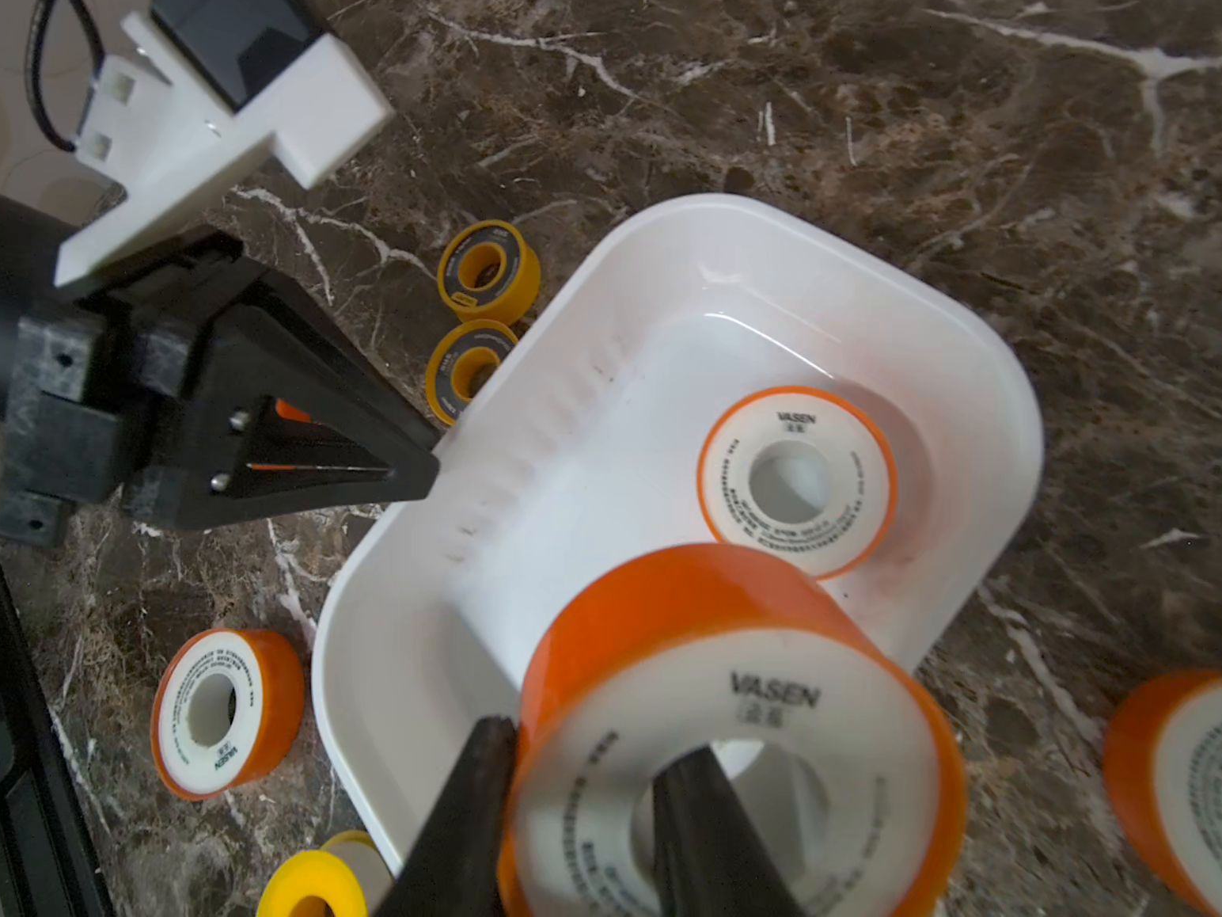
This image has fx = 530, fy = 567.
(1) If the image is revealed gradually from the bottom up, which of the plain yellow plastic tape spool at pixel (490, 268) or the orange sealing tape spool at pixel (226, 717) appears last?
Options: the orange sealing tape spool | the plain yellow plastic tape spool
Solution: the plain yellow plastic tape spool
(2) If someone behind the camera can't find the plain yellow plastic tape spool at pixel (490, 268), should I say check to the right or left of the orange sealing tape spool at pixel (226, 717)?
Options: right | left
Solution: right
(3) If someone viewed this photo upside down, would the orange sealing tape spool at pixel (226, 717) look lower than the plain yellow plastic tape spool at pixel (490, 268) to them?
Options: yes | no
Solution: no
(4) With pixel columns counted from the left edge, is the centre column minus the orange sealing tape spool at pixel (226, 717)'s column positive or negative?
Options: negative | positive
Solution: positive
